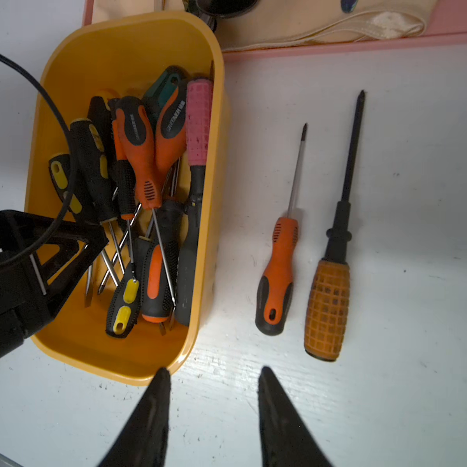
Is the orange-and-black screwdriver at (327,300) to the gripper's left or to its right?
right
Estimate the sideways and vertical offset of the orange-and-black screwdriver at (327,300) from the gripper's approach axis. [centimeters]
right 8.0 centimeters / down 3.2 centimeters
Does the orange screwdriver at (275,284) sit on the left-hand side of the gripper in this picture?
no
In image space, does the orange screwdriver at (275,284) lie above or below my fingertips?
above
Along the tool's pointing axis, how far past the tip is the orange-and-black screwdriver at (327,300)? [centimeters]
7.9 centimeters
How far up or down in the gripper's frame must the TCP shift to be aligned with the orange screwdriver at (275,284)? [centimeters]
down 3.1 centimeters
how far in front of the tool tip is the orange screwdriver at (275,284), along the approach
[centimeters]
9.4 centimeters
